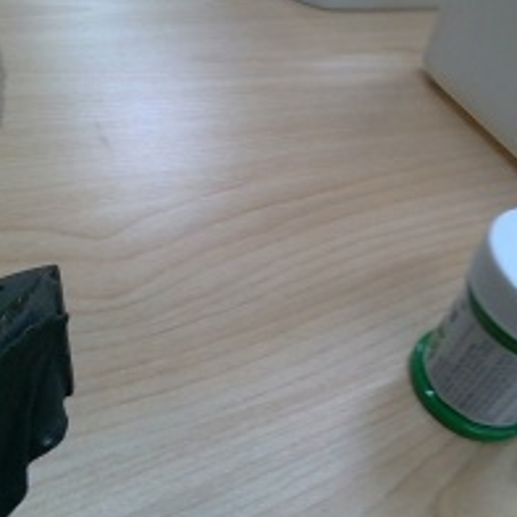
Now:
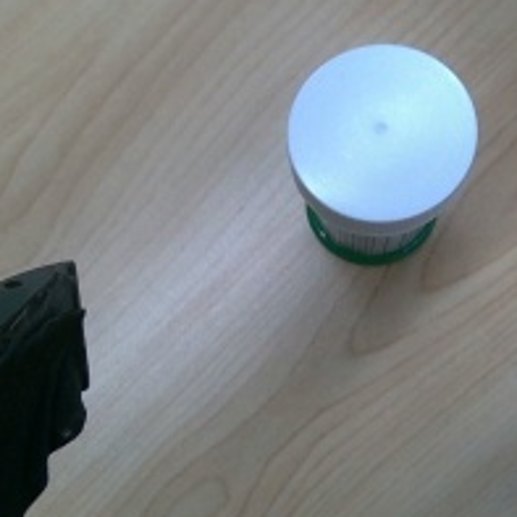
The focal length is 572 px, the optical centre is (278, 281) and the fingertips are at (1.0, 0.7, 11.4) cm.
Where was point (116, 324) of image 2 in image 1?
[181, 389]
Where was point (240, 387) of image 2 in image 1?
[302, 509]
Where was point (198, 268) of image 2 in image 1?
[288, 373]
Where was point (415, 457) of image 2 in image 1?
out of view
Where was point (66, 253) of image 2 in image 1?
[154, 306]
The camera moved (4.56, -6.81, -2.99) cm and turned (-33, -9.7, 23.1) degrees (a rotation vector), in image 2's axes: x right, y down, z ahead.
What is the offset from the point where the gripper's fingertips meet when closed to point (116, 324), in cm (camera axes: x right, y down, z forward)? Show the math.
In image 1: (181, 389)
Lens distortion: small
With the camera's turn undone = (181, 389) rotated by (33, 9.7, -23.1) degrees = (259, 67)
Shift in y = 67 - 324 = -257 px
Pixels from centre = 67 - 281 = -214 px
Depth = (focal length * move down - pixels from centre * move ahead) / shift = (572 * (-6.81) - (-214) * (-2.99)) / (-257) = (-3895.32 - 639.86) / (-257) = -4535.18 / (-257) = 17.6 cm
Right of the camera = (x - centre x) * depth / focal length = (116 - 278) * 17.6 / 572 = -5.0 cm
Down from the camera = (y - centre y) * depth / focal length = (324 - 281) * 17.6 / 572 = 1.3 cm
From the fingertips = (right, down, depth) - fingertips = (-5.0, 1.3, 17.6) - (1.0, 0.7, 11.4) = (-6.0, 0.6, 6.2) cm
Between the fingers? no
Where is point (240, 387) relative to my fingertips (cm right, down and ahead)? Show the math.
In image 1: (302, 509)
Lens distortion: small
With the camera's turn undone = (302, 509) rotated by (33, 9.7, -23.1) degrees = (418, 129)
Shift in y = 129 - 387 = -258 px
Pixels from centre = 129 - 281 = -152 px
Depth = (focal length * move down - pixels from centre * move ahead) / shift = (572 * (-6.81) - (-152) * (-2.99)) / (-258) = (-3895.32 - 454.48) / (-258) = -4349.8 / (-258) = 16.9 cm
Right of the camera = (x - centre x) * depth / focal length = (240 - 278) * 16.9 / 572 = -1.1 cm
Down from the camera = (y - centre y) * depth / focal length = (387 - 281) * 16.9 / 572 = 3.1 cm
From the fingertips = (right, down, depth) - fingertips = (-1.1, 3.1, 16.9) - (1.0, 0.7, 11.4) = (-2.1, 2.4, 5.5) cm
Between the fingers? no
